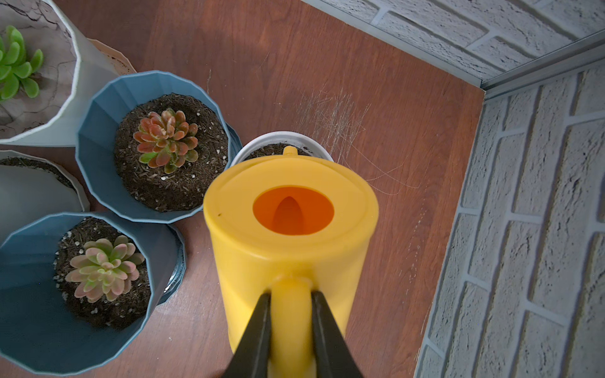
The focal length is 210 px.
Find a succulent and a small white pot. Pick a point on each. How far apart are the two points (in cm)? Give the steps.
Succulent: pixel (106, 272), depth ≈ 21.5 cm
Small white pot: pixel (45, 197), depth ≈ 24.2 cm
Gap in the image plane ≈ 11.7 cm
Depth gap = 24.2 − 21.5 = 2.7 cm
Total distance = √(gap in the image plane² + depth gap²) = √(11.7² + 2.7²) = 12.0 cm
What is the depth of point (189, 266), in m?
0.325
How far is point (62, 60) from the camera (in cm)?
20.5
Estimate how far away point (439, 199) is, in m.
0.408
